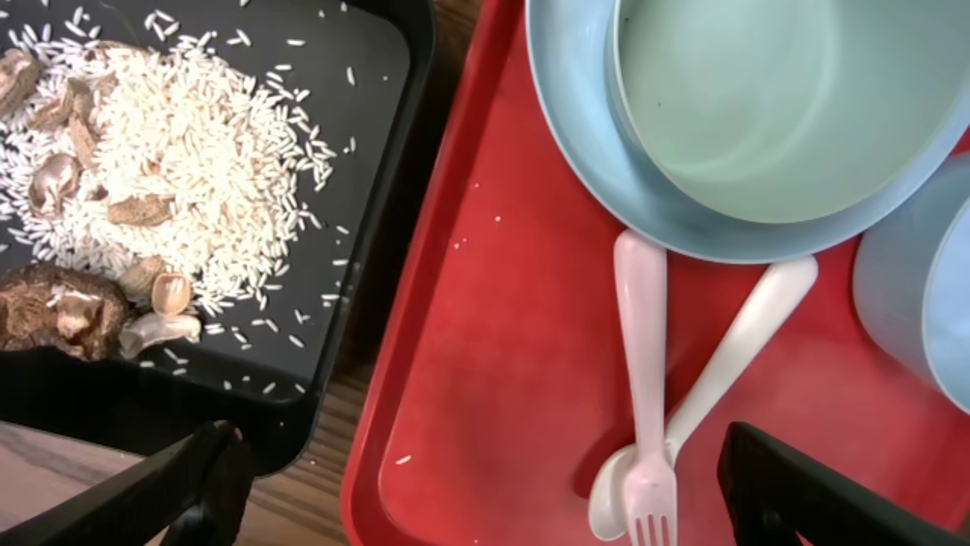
Which side would I find the fork located at (644, 349) on relative to my fingers, left or right?
(A) right
(B) left
(A)
After a 6 centimeters push forward along its pointing axis, is the end effector still shy of the fork located at (644, 349)?
(A) No
(B) Yes
(B)
